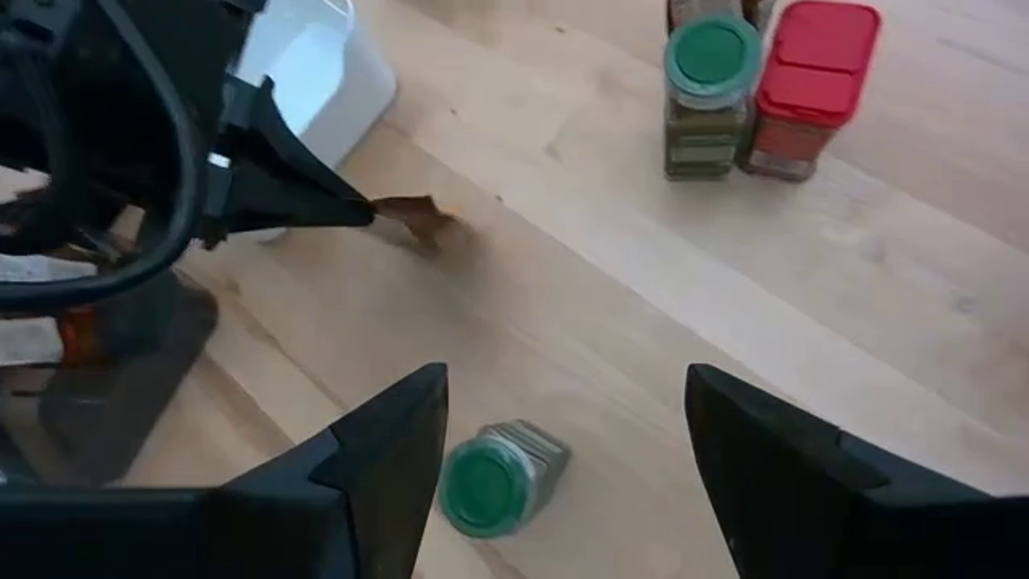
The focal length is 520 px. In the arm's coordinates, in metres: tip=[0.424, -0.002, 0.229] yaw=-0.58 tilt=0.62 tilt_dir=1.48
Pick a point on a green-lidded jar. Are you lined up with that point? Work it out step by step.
Green-lidded jar: pixel (502, 467)
Where the gripper would land if lowered straight down: (651, 386)
Error right in the image ≈ -0.060 m
Error up in the image ≈ -0.037 m
Image right, in the arm's axes = (cos(yaw), sin(yaw)) = (cos(-0.58), sin(-0.58)) = (0.836, -0.548)
Image up, in the arm's axes = (-sin(yaw), cos(yaw)) = (0.548, 0.836)
Move = error right * image right + error up * image up = -0.060 * (0.836, -0.548) + (-0.037) * (0.548, 0.836) = (-0.070, 0.002) m
Target = tip + move = (0.424, -0.002) + (-0.070, 0.002) = (0.354, 0.000) m
Distance to move = sqrt((-0.070)^2 + 0.002^2) = 0.070 m
Lined up (within 0.02 m)? 0.070 >= 0.02, so no
